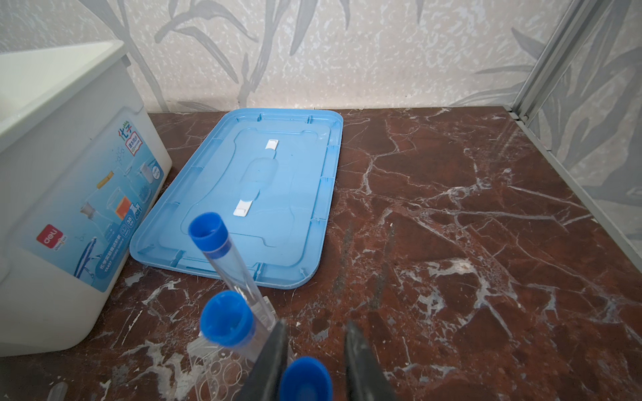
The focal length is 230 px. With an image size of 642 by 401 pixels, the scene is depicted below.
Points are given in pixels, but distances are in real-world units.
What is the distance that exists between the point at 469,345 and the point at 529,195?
0.223 meters

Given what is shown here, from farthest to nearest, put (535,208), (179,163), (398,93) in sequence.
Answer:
1. (398,93)
2. (179,163)
3. (535,208)

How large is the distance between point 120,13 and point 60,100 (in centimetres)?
38.1

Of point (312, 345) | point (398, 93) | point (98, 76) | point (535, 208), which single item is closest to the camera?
point (312, 345)

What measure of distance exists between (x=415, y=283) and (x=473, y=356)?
0.072 m

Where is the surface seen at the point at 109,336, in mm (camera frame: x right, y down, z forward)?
(-211, 131, 235)

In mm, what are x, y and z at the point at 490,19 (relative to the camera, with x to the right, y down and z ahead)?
(307, -295, 391)

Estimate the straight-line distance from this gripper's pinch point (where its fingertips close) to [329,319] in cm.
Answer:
15.0

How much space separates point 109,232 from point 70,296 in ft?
0.223

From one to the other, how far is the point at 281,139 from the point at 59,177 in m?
0.289

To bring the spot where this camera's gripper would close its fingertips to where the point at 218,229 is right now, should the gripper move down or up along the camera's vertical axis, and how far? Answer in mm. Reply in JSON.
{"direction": "up", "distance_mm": 38}

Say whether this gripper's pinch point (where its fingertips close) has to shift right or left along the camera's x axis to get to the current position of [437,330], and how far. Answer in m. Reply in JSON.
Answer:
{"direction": "right", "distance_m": 0.121}

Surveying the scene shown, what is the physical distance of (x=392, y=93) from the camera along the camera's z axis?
491mm

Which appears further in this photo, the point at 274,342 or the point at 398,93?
the point at 398,93

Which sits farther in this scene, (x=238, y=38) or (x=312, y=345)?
(x=238, y=38)

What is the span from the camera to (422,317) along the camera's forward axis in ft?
0.738

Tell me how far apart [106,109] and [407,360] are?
0.401 meters

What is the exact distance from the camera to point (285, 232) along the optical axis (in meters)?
0.293

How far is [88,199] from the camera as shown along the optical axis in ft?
0.761

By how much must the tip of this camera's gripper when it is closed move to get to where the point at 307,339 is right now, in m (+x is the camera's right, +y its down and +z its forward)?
(-0.003, 0.075, 0.126)

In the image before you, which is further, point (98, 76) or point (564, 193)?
point (564, 193)

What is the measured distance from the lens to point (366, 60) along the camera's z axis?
17.82 inches

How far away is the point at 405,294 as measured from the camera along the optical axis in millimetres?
239

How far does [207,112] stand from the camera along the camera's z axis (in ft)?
1.691

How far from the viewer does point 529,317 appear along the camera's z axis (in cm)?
21.8

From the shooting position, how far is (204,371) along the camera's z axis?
21.0 cm

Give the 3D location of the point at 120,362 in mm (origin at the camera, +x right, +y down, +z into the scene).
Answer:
(-187, 147, 220)
